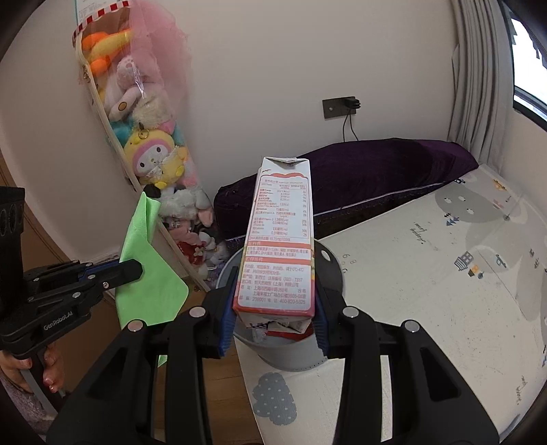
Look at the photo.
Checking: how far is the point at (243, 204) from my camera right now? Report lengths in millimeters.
774

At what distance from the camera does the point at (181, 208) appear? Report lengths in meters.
0.681

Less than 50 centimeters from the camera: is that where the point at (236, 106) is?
Nope

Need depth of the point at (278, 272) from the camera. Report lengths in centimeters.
9.7

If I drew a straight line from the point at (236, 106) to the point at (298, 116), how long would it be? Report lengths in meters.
0.269

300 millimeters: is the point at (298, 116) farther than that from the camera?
Yep

